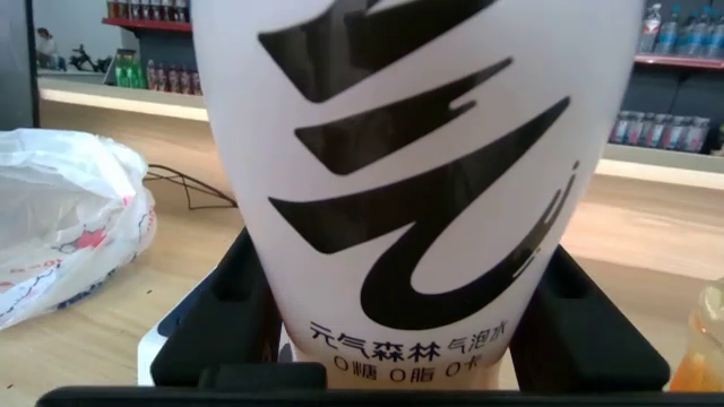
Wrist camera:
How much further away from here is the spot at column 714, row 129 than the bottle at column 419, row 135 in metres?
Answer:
Roughly 1.46 metres.
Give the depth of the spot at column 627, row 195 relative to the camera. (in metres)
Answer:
0.48 metres, roughly.
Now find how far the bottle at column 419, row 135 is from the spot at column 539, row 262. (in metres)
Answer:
Looks like 0.04 metres.
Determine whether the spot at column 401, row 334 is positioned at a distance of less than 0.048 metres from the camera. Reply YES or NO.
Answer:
NO
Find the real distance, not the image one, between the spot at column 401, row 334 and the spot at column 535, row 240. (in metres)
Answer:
~0.03 metres
